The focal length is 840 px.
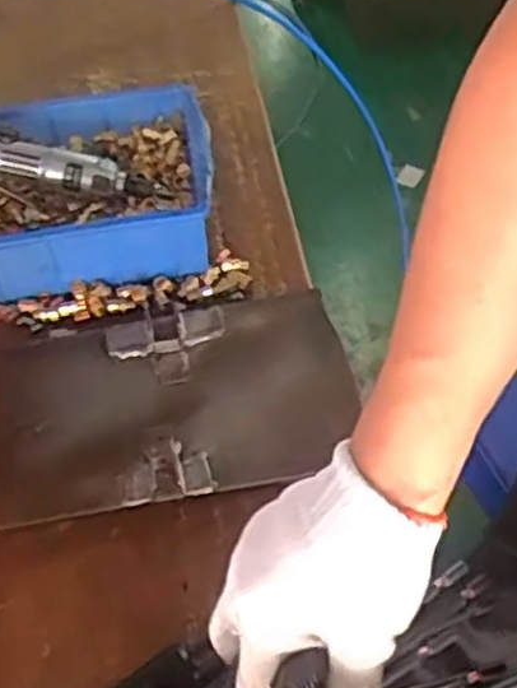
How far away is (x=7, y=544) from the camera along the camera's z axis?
617 millimetres

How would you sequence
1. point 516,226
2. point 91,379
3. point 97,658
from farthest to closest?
point 91,379, point 97,658, point 516,226

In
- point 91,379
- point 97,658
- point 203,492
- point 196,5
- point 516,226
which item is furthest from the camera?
point 196,5

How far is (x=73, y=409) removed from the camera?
68.4cm

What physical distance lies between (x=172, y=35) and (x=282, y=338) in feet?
1.891

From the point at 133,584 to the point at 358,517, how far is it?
0.857 ft

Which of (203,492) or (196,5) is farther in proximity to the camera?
(196,5)

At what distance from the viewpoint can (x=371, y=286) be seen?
1799 millimetres

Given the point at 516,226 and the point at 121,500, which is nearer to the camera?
the point at 516,226

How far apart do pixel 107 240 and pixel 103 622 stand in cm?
31.3

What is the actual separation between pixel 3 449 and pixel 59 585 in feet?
0.414

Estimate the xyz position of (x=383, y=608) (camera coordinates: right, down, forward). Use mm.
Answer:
(59, 125, 410)

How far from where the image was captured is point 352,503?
15.83 inches

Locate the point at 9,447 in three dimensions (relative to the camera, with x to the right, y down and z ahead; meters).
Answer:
(-0.199, 0.083, 0.669)

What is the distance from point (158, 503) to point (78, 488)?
63 millimetres

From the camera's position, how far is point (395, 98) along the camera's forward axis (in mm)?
2142

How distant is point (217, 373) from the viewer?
0.699 meters

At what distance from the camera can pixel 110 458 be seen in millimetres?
657

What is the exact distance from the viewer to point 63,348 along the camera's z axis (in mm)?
724

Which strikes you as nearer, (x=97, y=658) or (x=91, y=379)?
(x=97, y=658)

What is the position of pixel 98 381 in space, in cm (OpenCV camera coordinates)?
(-13.4, 3.1, 70.1)

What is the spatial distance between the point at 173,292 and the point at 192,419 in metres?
0.145

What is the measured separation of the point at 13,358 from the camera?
0.725 m
